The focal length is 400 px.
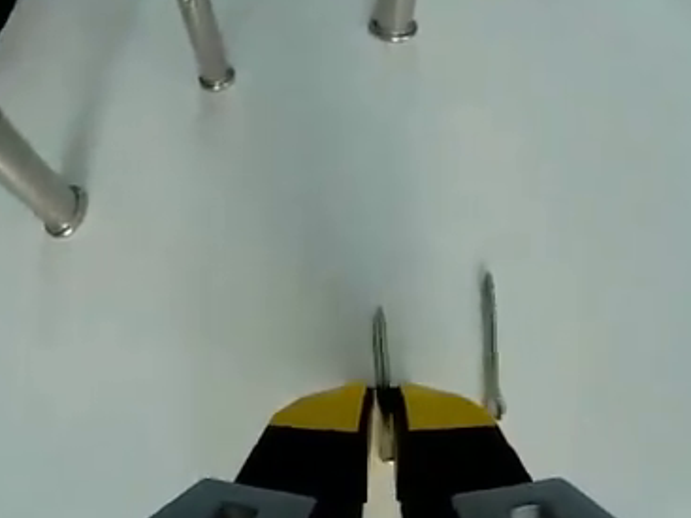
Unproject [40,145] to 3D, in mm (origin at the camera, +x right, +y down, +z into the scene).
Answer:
(-165, -54, 162)

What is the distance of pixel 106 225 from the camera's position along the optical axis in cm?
14.7

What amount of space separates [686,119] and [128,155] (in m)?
0.319

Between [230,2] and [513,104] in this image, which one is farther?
[230,2]

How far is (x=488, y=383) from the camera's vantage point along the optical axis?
127 millimetres

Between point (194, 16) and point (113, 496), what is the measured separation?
0.617 feet

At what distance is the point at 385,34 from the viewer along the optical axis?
7.20 inches

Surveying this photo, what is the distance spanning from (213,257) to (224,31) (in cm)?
13.3

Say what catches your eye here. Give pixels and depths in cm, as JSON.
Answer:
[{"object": "cotter", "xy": [381, 349], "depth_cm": 13.2}]

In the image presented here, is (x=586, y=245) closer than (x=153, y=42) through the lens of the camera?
Yes

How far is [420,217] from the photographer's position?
0.488 ft

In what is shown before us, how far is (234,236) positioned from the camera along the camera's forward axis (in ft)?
0.477

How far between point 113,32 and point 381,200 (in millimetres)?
205

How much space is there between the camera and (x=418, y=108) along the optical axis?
6.60 inches

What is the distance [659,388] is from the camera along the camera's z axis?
122mm

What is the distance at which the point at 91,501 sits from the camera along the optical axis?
108 millimetres

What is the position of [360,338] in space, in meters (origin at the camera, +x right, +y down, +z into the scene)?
(0.005, 0.027, 0.133)

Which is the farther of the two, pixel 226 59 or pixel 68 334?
pixel 226 59
